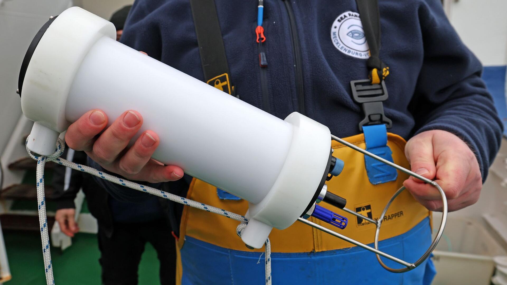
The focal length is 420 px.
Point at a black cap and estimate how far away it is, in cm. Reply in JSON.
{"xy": [31, 52], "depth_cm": 40.1}
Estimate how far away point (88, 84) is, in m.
0.41
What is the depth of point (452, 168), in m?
0.53
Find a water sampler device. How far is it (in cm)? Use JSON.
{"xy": [212, 116], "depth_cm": 42.7}
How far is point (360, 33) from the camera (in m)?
0.65
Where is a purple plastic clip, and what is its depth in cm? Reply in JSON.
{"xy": [329, 217], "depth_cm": 50.0}
